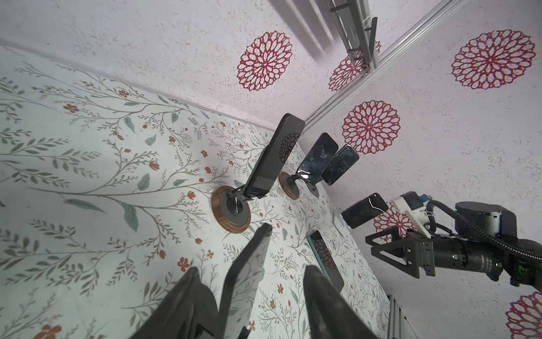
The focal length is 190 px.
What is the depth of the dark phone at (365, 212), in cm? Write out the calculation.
True size: about 7.2 cm
Edges: (359, 201), (369, 219)
Size in pixels = sqrt((369 - 359)^2 + (219 - 201)^2) = 21 px
Depth = focal length * true size / size in pixels = 190 * 7.2 / 21 = 65.1 cm
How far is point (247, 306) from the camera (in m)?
0.18
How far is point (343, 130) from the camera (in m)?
0.86
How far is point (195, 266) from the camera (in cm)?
27.1
